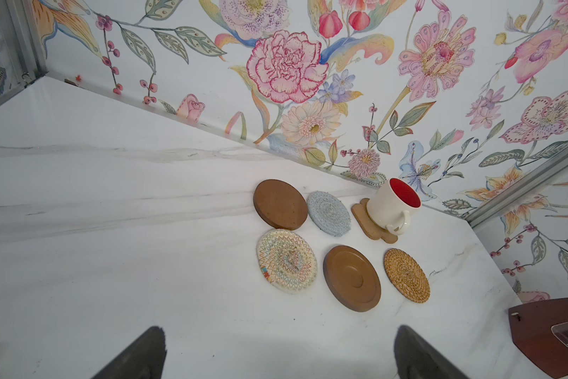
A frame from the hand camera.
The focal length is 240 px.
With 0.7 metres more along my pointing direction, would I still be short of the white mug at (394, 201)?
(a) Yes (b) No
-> (b)
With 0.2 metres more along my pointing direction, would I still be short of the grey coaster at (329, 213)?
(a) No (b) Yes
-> (b)
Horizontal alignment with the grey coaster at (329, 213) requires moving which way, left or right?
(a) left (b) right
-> (b)
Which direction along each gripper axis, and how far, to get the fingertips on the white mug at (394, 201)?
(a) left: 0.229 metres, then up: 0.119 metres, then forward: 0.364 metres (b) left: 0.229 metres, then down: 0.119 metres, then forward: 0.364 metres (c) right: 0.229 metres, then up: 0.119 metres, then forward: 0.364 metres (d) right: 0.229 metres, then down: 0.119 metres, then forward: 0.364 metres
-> (d)
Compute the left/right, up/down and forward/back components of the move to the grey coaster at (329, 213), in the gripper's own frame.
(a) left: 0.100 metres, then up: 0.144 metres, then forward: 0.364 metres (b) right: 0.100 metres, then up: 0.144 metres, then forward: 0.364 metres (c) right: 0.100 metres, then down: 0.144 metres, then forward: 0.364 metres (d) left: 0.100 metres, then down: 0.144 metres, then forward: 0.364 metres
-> (c)
